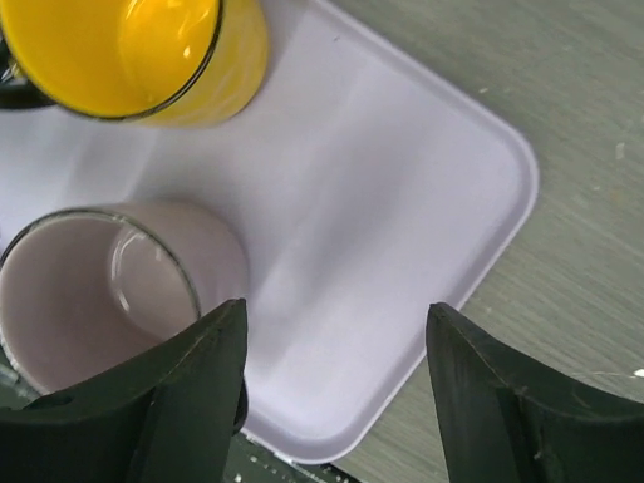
[request] From the camera, how far is pixel <570, 185>?
[reply] 0.254 metres.
[request] Depth reading at pixel <547, 359>?
[reply] 0.271 metres.
[request] For this image, determine the depth of pixel <541, 177>.
[reply] 0.256 metres.
[request] Of pixel <122, 43> and pixel <35, 415>, which lies nearer to the camera?
[reply] Pixel <35, 415>.
[request] I'm trying to figure out if pixel <94, 247> or pixel <151, 461> is closer to the camera. Which?
[reply] Pixel <151, 461>.
